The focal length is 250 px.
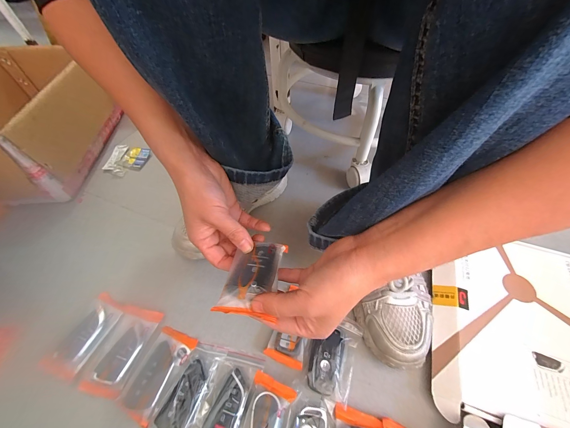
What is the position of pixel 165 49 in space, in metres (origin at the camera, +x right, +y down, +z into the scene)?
(-0.090, -0.123, 0.184)

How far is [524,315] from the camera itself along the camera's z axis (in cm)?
33.0

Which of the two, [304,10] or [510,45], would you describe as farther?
[304,10]

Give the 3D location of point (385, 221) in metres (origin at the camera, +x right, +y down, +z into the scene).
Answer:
(0.084, 0.006, 0.205)

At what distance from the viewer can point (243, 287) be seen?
0.219 m

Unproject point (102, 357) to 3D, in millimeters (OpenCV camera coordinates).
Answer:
(-234, 184, 315)

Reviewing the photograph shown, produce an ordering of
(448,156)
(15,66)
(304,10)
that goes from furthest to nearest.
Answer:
(15,66) → (304,10) → (448,156)

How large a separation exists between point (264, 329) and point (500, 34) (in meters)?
0.361

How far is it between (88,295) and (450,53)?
51.6cm

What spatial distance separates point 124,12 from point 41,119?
1.314 feet

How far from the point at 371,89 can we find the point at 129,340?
0.507 metres

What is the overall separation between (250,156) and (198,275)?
208 millimetres

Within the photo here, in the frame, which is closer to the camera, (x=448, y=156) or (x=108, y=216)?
(x=448, y=156)

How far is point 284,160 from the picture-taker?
1.103 ft

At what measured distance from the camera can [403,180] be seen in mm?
170

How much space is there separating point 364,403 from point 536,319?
256 mm

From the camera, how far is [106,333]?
0.333m

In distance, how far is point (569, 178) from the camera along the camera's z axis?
0.147m

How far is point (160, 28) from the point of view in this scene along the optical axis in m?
0.172

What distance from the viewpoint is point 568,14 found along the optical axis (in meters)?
0.091

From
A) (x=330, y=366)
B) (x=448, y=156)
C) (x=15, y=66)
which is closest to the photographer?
(x=448, y=156)

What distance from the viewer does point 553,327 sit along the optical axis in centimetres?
32.0

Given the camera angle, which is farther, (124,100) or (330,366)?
(330,366)
